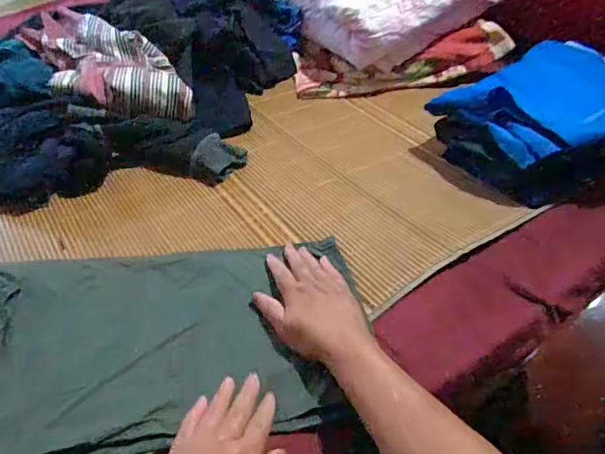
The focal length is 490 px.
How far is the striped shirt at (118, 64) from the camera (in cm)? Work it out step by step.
Edges: (19, 31), (193, 97)
Actual span ≈ 32.7 cm
Span in pixels = √((193 − 19)² + (97 − 31)²) = 186 px
Depth = focal length × actual span ÷ span in pixels = 490 × 32.7 ÷ 186 = 86.1 cm
